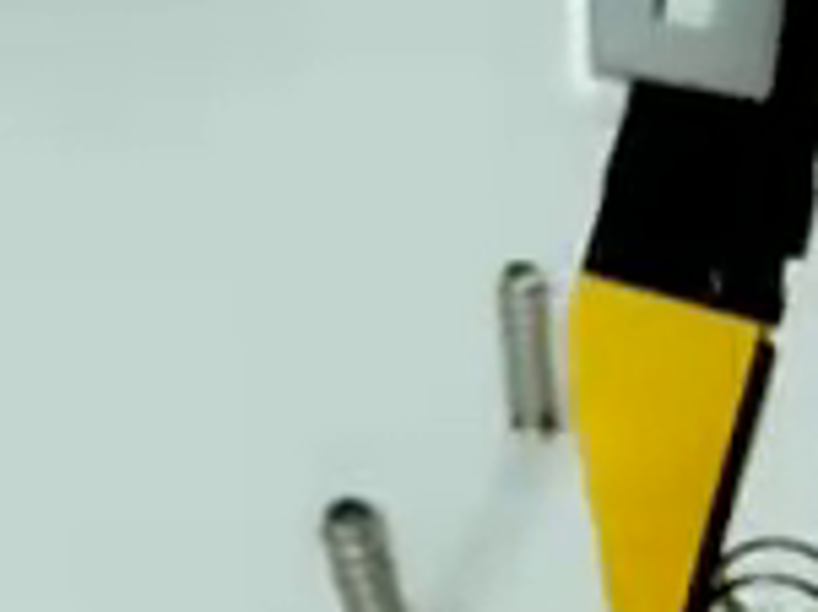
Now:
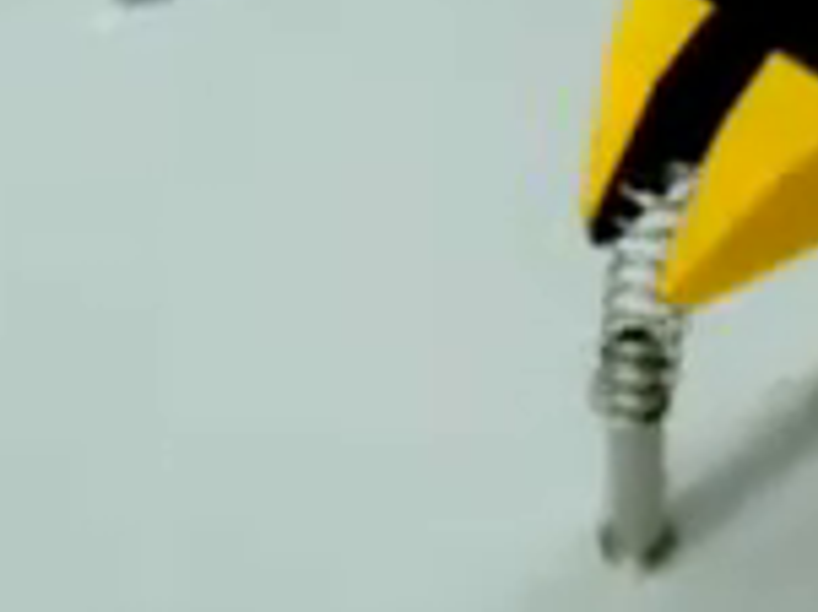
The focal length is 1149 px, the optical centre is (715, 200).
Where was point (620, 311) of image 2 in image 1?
out of view
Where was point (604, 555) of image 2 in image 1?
out of view
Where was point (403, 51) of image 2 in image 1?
out of view
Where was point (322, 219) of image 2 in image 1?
out of view
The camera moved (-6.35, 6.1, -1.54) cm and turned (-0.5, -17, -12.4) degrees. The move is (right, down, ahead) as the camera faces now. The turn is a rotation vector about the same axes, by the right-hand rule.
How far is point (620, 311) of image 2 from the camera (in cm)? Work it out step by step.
In image 1: out of view, so can't triangulate
Estimated depth: about 20.7 cm
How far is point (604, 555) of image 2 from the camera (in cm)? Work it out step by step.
In image 1: out of view, so can't triangulate
Estimated depth: about 24.2 cm
